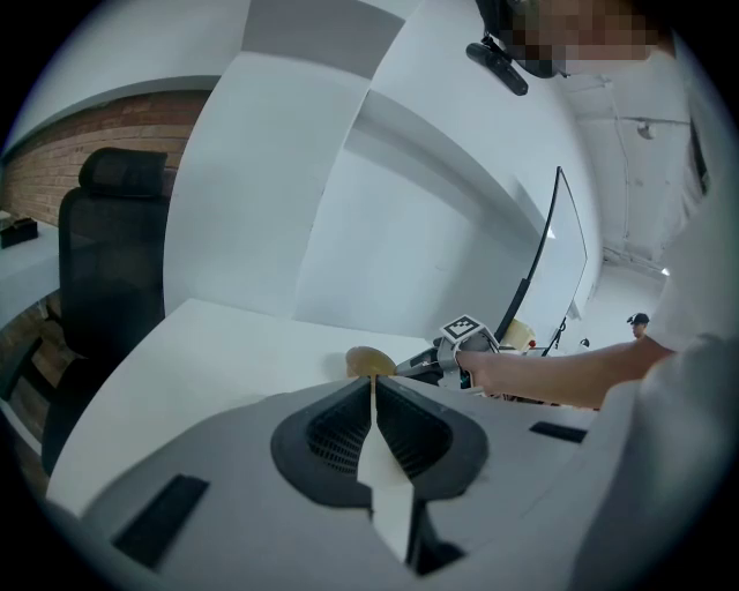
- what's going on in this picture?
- a fisheye view from a gripper shows its dark jaws near a round yellowish-brown object over a white table, with a person in a white top reaching in from the right and an office chair off to the left.
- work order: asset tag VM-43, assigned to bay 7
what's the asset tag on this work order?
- the asset tag is VM-43.
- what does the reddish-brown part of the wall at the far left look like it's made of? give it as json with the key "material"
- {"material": "brick"}
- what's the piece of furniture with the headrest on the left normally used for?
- sitting on
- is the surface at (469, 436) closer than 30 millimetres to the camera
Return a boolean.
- False
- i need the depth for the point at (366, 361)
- 359 millimetres.
